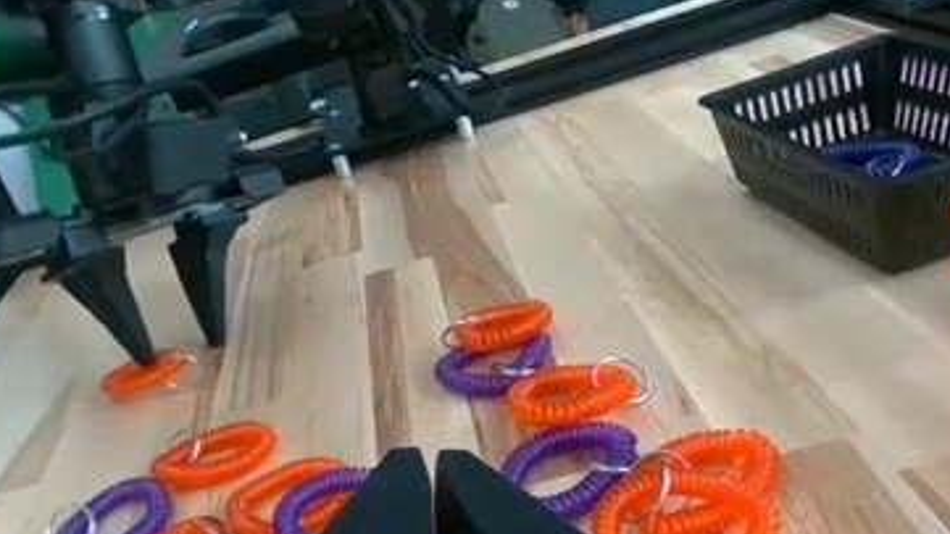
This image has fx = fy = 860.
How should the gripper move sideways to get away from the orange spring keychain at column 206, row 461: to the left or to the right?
right

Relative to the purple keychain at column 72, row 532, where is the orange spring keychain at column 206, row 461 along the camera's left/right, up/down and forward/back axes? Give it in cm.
right: 5.6 cm, up: 2.8 cm, forward: 2.6 cm

